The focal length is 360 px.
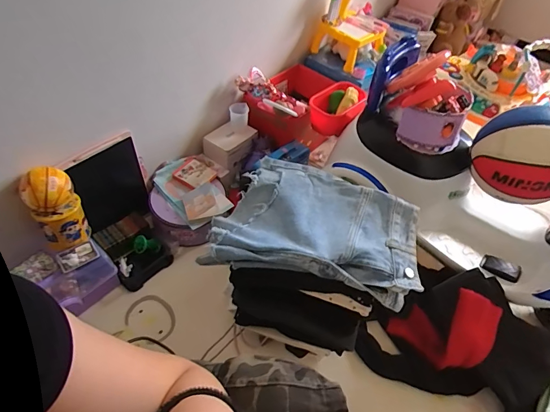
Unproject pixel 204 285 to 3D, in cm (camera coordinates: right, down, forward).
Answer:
(-17.6, 19.7, 90.0)

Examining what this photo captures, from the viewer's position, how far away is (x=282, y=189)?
0.69m

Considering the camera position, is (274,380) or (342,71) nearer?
(274,380)

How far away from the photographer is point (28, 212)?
753 millimetres

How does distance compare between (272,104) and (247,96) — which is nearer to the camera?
(272,104)

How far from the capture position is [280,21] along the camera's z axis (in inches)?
39.46

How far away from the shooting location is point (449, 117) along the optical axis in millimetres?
748

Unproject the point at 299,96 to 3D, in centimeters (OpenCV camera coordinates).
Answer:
(8.7, -38.9, 128.8)

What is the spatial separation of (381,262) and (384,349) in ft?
1.13

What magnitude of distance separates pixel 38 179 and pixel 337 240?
58.2cm

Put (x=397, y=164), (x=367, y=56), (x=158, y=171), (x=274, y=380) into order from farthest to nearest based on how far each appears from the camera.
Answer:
(x=367, y=56) > (x=158, y=171) > (x=397, y=164) > (x=274, y=380)

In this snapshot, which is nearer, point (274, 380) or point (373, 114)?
point (274, 380)

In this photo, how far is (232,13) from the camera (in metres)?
0.87

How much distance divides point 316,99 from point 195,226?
488mm

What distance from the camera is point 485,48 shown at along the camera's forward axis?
1055 mm

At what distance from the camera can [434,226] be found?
0.93 meters

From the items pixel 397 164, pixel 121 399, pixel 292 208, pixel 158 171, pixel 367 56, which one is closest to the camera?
pixel 121 399

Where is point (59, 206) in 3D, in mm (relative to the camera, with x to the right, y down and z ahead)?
(-438, 2, 736)

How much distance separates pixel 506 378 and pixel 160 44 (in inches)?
39.01

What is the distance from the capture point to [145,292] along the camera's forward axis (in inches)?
35.08

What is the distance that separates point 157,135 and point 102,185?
0.30 m

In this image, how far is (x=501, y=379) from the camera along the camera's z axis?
2.446 ft

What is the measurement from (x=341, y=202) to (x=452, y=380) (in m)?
0.46
